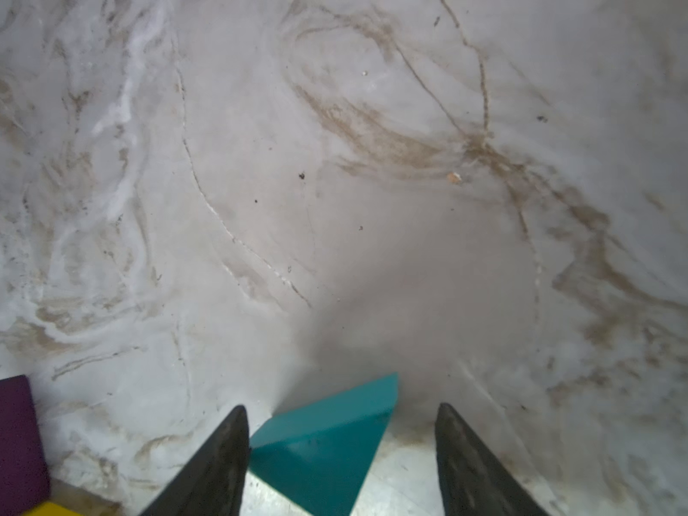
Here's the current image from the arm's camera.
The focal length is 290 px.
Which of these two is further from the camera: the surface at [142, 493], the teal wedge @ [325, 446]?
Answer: Probably the surface at [142, 493].
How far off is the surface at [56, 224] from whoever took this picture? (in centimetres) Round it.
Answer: Roughly 15 cm from the viewpoint.
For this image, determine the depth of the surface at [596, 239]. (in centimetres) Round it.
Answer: About 10 cm from the camera.
